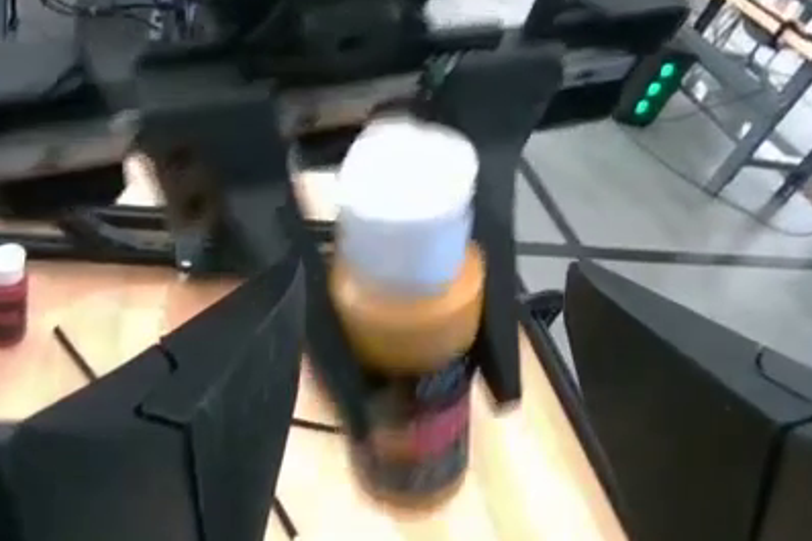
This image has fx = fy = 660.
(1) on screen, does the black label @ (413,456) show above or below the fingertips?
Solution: below
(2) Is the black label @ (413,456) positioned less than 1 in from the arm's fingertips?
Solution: no
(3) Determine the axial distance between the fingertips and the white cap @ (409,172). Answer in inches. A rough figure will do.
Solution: 1
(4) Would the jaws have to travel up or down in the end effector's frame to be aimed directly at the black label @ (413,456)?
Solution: down
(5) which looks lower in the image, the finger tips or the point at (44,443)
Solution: the point at (44,443)
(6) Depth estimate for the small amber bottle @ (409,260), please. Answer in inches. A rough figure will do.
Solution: 5
